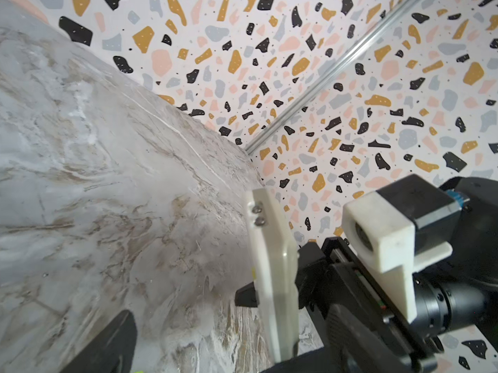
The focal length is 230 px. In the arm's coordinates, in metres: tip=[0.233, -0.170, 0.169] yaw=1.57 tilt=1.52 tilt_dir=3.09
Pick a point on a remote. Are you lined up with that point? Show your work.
Remote: pixel (274, 277)
Spot straight below the gripper: below the picture
Gap right in the picture ≈ 0.007 m
Gap up in the picture ≈ 0.013 m
Picture right, in the arm's axes = (cos(yaw), sin(yaw)) = (cos(1.57), sin(1.57)) = (0.001, 1.000)
Picture up, in the arm's axes = (-sin(yaw), cos(yaw)) = (-1.000, 0.001)
Move = gap right × picture right + gap up × picture up = 0.007 × (0.001, 1.000) + 0.013 × (-1.000, 0.001) = (-0.013, 0.007) m
Goal = tip + move = (0.233, -0.170) + (-0.013, 0.007) = (0.220, -0.163) m
Length of the move = √((-0.013)² + 0.007²) = 0.015 m
Lined up (within 0.02 m)? 0.015 < 0.02, so yes
